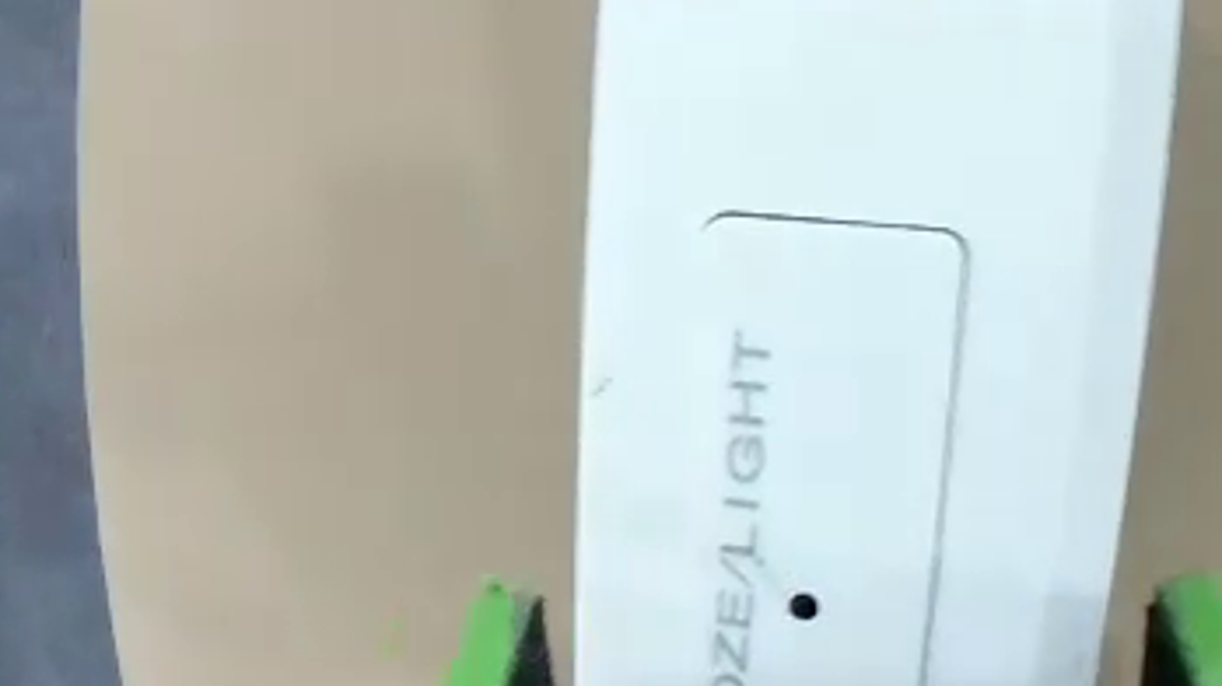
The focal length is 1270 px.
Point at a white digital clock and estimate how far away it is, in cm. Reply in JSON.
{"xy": [870, 127], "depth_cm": 9.8}
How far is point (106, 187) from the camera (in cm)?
17.8
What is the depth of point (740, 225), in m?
0.10
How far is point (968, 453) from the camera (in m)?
0.10
